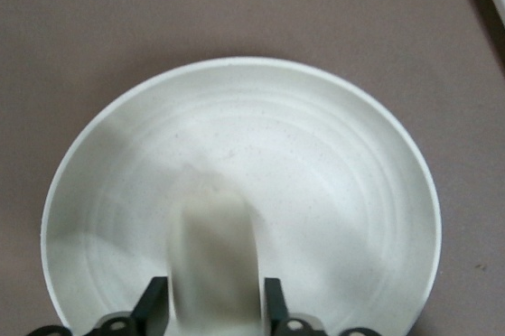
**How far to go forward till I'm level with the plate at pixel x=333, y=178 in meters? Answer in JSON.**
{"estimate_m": 0.020}

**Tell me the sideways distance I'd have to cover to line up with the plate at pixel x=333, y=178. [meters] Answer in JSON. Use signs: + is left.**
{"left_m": -0.060}

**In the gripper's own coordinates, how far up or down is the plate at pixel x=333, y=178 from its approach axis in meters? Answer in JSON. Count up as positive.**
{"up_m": 0.061}

